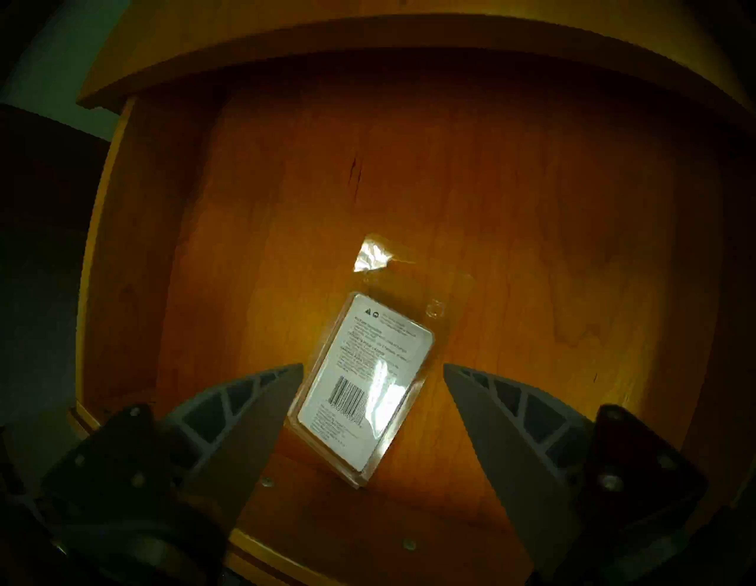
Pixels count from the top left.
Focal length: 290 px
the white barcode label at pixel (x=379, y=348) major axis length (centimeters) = 10
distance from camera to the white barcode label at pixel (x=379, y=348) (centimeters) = 17
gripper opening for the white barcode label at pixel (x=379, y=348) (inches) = 2
